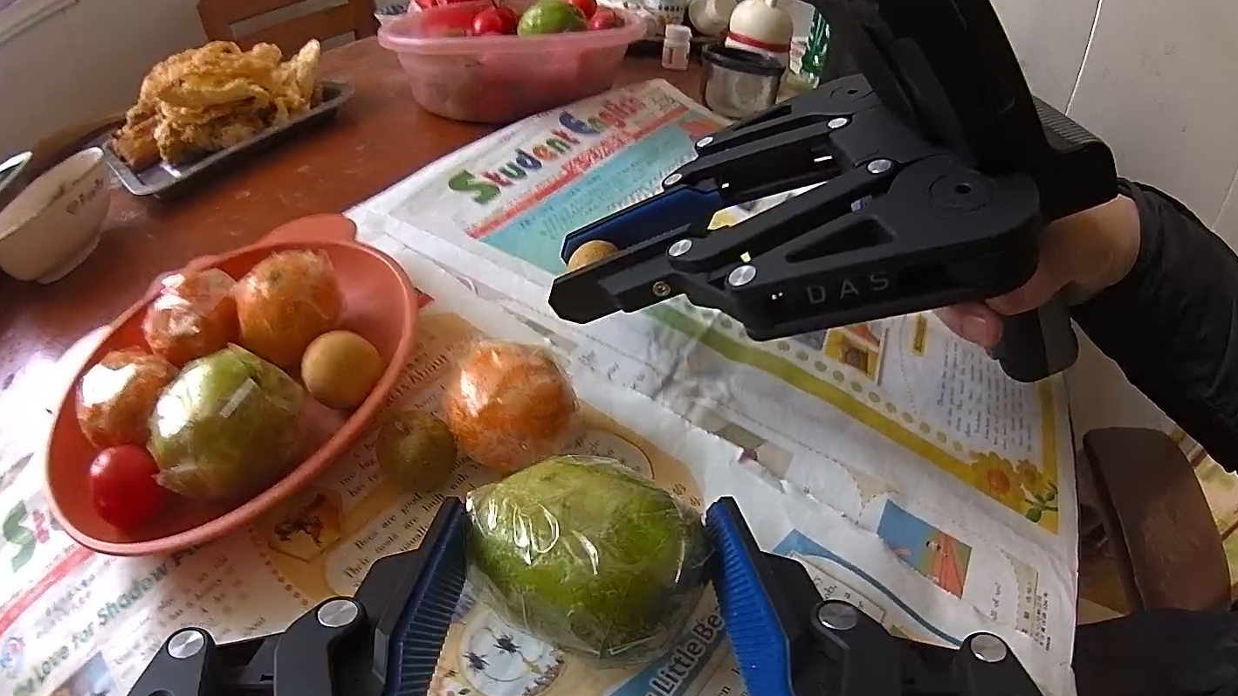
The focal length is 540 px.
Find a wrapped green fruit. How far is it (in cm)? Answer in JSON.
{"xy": [586, 558], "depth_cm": 10.0}
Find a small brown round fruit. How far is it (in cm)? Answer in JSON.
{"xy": [590, 254], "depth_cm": 17.7}
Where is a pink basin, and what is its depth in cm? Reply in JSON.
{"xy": [512, 65], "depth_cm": 30.6}
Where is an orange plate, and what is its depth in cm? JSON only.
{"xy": [376, 287], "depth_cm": 18.9}
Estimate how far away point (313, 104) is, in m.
0.37
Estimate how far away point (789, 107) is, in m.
0.18
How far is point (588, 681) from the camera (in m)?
0.12
